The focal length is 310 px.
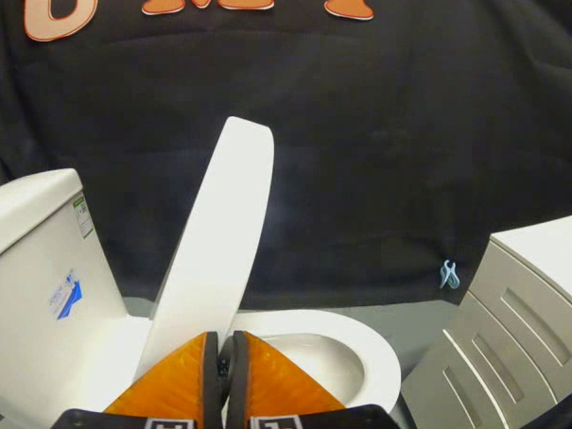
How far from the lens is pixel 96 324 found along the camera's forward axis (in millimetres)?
404

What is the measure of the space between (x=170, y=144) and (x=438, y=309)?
4.445 feet

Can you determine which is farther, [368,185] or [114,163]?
[368,185]

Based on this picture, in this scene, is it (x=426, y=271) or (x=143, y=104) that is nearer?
(x=143, y=104)

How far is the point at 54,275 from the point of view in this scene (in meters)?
0.318

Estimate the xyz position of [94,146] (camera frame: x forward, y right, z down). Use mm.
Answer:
(891, -647, -272)

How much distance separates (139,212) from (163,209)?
0.094m

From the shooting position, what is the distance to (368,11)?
2.710 feet

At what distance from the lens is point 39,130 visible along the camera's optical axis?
825 mm

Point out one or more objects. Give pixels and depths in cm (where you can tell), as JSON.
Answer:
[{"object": "open white toilet bowl", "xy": [356, 355], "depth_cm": 47.9}, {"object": "black cloth wall", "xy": [413, 143], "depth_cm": 106.0}, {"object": "toilet lid", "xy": [215, 238]}, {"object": "white tank", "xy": [7, 284], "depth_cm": 22.0}, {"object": "white cabinet", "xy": [536, 313]}]

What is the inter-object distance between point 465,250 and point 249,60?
1.344 meters

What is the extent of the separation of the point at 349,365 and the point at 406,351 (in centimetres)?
67.8

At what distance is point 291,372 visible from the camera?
10.5 cm

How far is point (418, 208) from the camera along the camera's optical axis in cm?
118.1

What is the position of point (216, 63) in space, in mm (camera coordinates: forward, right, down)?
(837, -192, -538)

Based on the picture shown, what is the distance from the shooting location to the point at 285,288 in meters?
1.262

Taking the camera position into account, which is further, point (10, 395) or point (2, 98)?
point (2, 98)

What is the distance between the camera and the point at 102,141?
88.8cm
